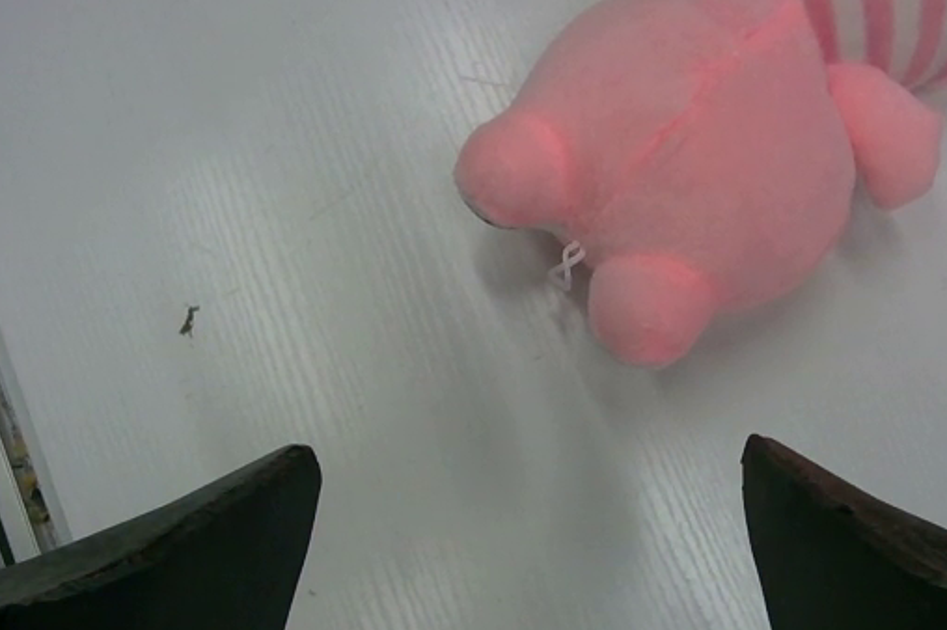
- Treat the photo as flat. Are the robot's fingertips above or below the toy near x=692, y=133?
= below
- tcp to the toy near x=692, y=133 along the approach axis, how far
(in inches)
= 4.2
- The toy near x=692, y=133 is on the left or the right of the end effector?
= right
